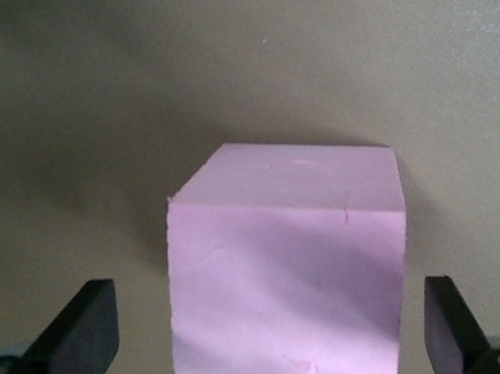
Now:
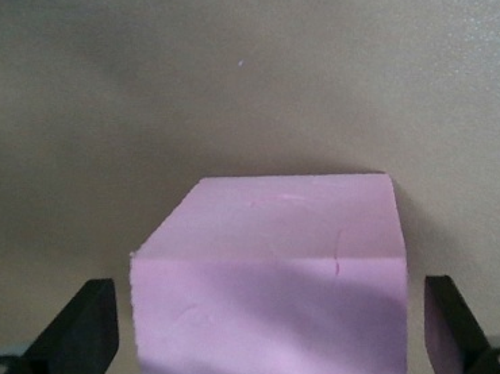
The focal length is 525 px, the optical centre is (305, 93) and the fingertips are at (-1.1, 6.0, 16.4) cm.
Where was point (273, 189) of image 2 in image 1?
[288, 155]
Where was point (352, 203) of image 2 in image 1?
[359, 169]
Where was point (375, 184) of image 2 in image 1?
[379, 154]
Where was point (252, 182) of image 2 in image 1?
[268, 149]
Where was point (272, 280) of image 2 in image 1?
[289, 227]
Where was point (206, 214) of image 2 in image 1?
[230, 171]
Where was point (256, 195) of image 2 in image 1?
[273, 159]
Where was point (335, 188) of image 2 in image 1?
[344, 156]
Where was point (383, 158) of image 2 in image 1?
[387, 133]
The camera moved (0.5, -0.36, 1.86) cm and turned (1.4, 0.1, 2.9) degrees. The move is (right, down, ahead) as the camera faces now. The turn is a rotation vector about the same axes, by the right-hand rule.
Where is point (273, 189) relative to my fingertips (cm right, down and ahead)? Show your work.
Same point in image 1: (288, 155)
Lens distortion: small
Corrected for the turn = (288, 155) rotated by (-1.4, -0.1, -2.9) degrees = (291, 169)
Parallax in y = 169 - 189 = -20 px
Pixels from centre = 169 - 93 = 76 px
Depth = (focal length × move down - pixels from centre × move ahead) / parallax = (525 × (-0.36) - 76 × 1.86) / (-20) = (-189 - 141.36) / (-20) = -330.36 / (-20) = 16.5 cm
Right of the camera = (x - centre x) × depth / focal length = (273 - 305) × 16.5 / 525 = -1.0 cm
Down from the camera = (y - centre y) × depth / focal length = (189 - 93) × 16.5 / 525 = 3.0 cm
From the fingertips = (right, down, depth) - fingertips = (-1.0, 3.0, 16.5) - (-1.1, 6.0, 16.4) = (0.1, -3.0, 0.1) cm
Between the fingers? no
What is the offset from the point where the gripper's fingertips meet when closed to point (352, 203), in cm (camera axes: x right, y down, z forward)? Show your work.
Same point in image 1: (359, 169)
Lens distortion: small
Corrected for the turn = (359, 169) rotated by (-1.4, -0.1, -2.9) degrees = (362, 179)
Parallax in y = 179 - 203 = -24 px
Pixels from centre = 179 - 93 = 86 px
Depth = (focal length × move down - pixels from centre × move ahead) / parallax = (525 × (-0.36) - 86 × 1.86) / (-24) = (-189 - 159.96) / (-24) = -348.96 / (-24) = 14.5 cm
Right of the camera = (x - centre x) × depth / focal length = (352 - 305) × 14.5 / 525 = 1.3 cm
Down from the camera = (y - centre y) × depth / focal length = (203 - 93) × 14.5 / 525 = 3.0 cm
From the fingertips = (right, down, depth) - fingertips = (1.3, 3.0, 14.5) - (-1.1, 6.0, 16.4) = (2.4, -3.0, -1.9) cm
Between the fingers? no
